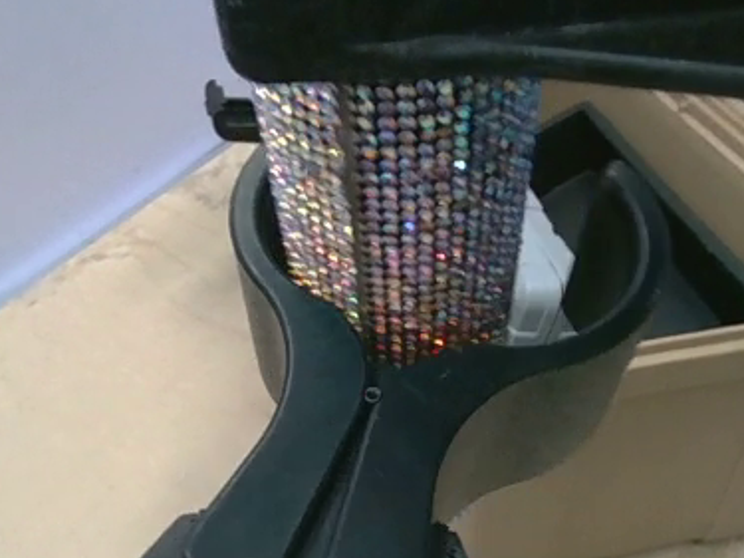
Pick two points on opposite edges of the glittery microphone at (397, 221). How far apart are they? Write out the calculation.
Real span: about 3.6 cm
Endpoints: (281, 225), (521, 217)
Span in the image = sqrt((521 - 281)^2 + (225 - 217)^2) = 240 px
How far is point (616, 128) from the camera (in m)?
0.582
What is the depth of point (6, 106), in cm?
64.7
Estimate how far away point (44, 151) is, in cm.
69.0
